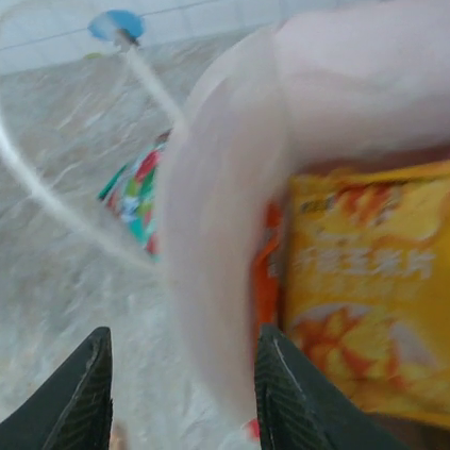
Is the teal packet at <140, 195>'s center x pixel coordinate less than the yellow-orange pouch at <385, 290>'s?
(A) no (B) yes
B
Would the camera flash's light be weaker by the time it reached the yellow-orange pouch at <385, 290> than at the teal packet at <140, 195>?
(A) no (B) yes
A
For someone standing behind the camera and looking the same way, is the yellow-orange pouch at <385, 290> to their right or left?
(A) left (B) right
B
Cropping away the lower part of the picture bit by bit, which of the yellow-orange pouch at <385, 290> or the teal packet at <140, 195> is the last to remain?
(A) the teal packet (B) the yellow-orange pouch
A
If the teal packet at <140, 195> is ranked as more distant from the camera than the yellow-orange pouch at <385, 290>, is that ranking wrong or correct?
(A) correct (B) wrong
A
